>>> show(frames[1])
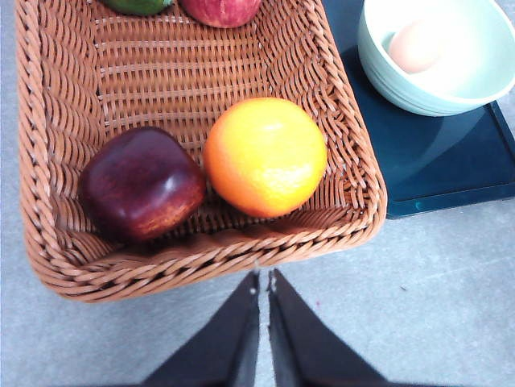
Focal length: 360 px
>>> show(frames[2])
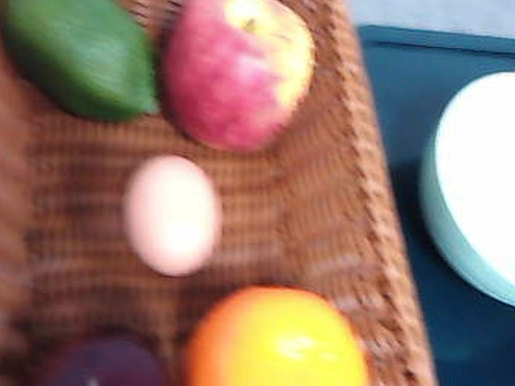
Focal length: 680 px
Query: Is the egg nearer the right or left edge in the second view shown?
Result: left
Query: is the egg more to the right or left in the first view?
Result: right
